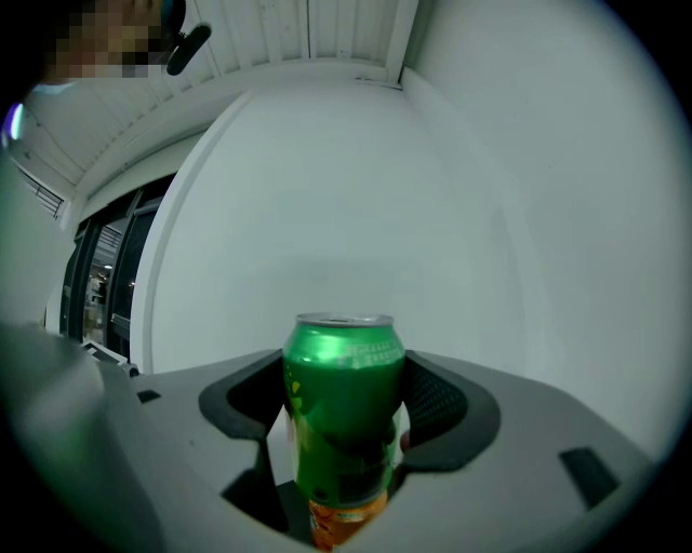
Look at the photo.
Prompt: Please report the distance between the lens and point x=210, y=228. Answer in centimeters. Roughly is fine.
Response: about 37 cm

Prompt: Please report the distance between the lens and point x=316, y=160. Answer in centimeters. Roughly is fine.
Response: about 45 cm

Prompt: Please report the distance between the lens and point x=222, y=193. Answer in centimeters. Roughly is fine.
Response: about 40 cm

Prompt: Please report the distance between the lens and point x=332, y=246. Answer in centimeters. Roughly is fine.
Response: about 38 cm

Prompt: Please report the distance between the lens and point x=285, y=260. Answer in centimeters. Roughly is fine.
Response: about 36 cm

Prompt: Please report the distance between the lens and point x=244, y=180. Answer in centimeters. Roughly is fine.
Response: about 42 cm

